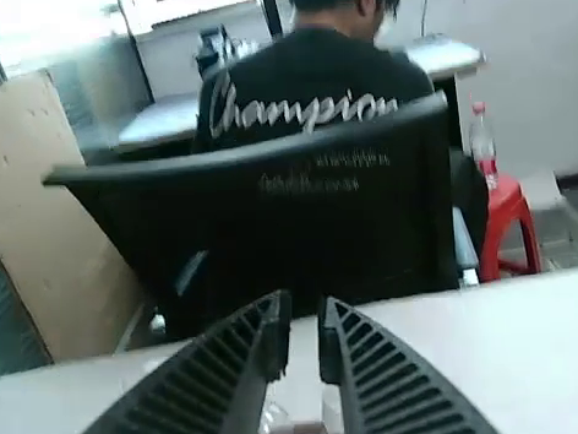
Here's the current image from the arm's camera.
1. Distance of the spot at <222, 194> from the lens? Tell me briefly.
From the viewpoint of this photo, the spot at <222, 194> is 0.65 metres away.
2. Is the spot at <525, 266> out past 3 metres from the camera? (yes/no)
No
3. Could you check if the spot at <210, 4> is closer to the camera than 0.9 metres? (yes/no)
No
